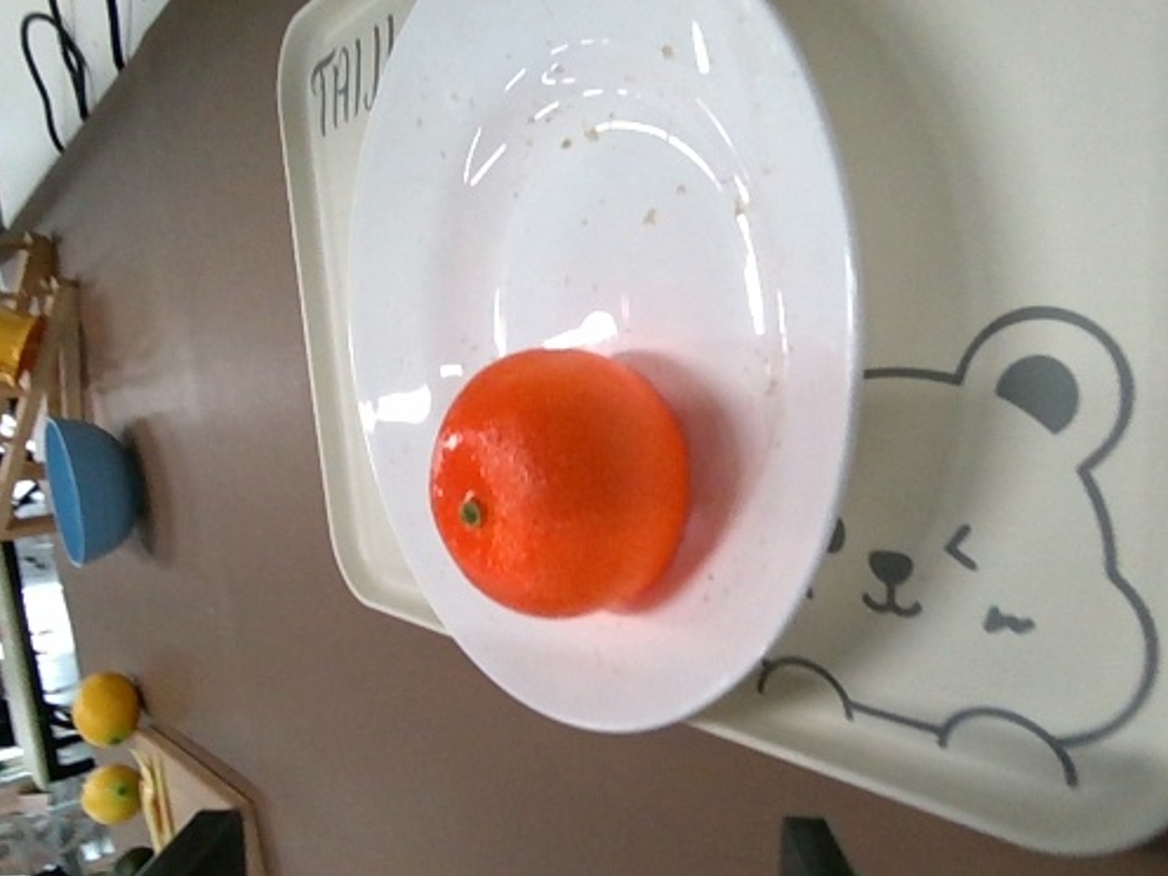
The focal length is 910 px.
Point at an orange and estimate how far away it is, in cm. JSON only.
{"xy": [561, 458], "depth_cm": 22.8}
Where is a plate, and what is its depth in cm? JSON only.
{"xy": [604, 173], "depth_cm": 26.2}
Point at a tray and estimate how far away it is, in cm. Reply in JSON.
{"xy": [990, 662], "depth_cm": 20.3}
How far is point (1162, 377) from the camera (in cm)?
16.7
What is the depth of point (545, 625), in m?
0.293
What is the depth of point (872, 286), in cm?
21.2
